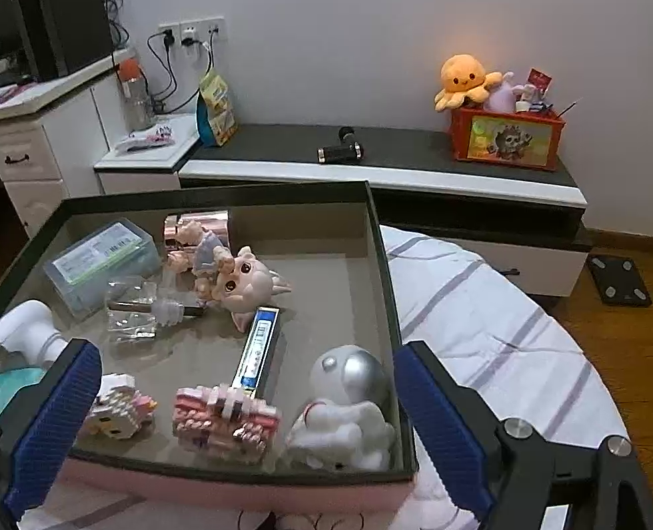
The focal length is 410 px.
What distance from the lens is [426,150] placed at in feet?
3.84

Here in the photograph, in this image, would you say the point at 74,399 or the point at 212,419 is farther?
the point at 212,419

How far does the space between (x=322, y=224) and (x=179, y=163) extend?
91.8 centimetres

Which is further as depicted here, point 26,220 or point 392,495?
point 26,220

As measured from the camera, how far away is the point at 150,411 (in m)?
0.22

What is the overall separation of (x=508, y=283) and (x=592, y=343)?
1.08 meters

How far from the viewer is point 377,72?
120.0cm

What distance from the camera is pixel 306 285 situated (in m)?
0.32

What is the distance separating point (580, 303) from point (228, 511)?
4.570 feet

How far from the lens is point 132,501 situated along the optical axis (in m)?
0.18

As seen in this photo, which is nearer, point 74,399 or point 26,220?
point 74,399

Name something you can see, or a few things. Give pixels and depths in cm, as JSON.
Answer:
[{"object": "round counter", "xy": [487, 313], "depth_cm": 28.9}, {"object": "pink box", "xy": [240, 493], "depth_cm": 16.2}]

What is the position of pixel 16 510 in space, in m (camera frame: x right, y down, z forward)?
(-0.054, 0.048, 0.050)

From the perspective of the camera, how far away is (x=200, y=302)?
293 millimetres

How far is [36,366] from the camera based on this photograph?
0.21 metres

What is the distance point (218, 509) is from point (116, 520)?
59 mm

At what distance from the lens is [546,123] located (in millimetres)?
995

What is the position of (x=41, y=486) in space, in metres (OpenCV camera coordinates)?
(-0.056, 0.048, 0.061)
